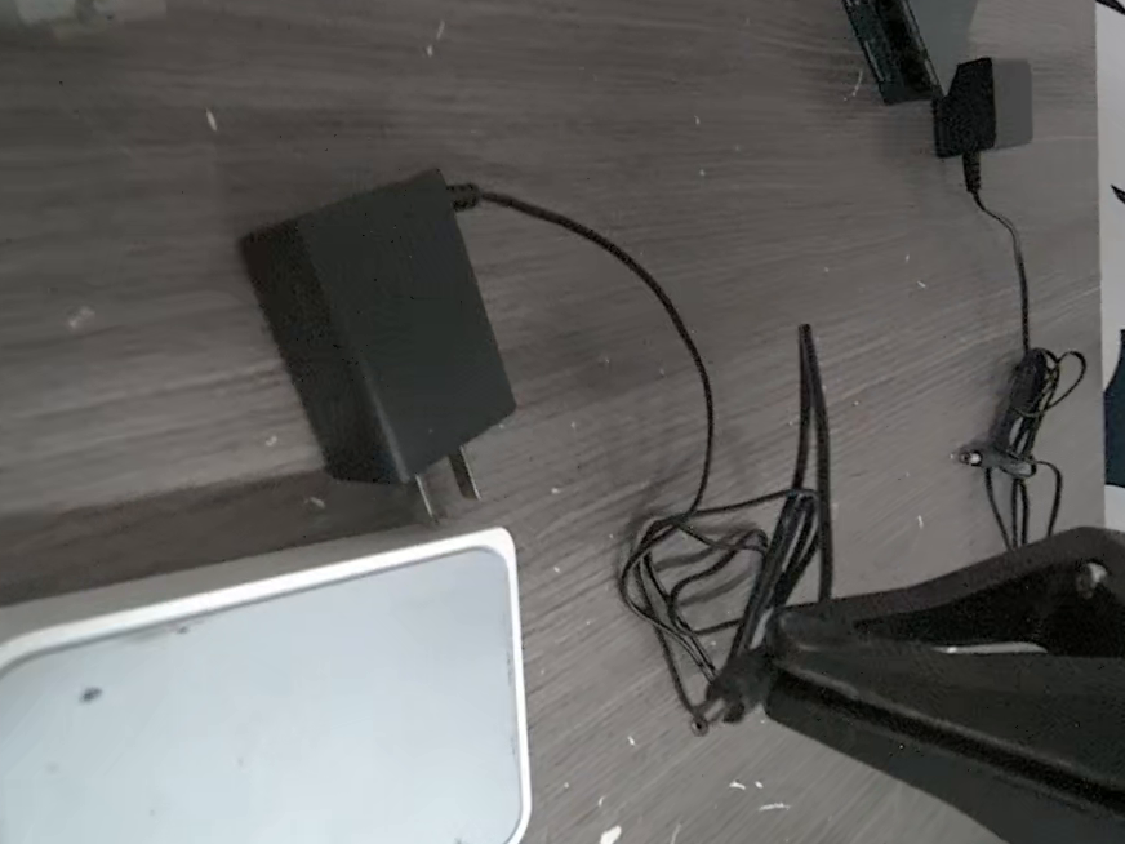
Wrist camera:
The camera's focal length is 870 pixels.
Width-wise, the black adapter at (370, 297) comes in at 4 cm.
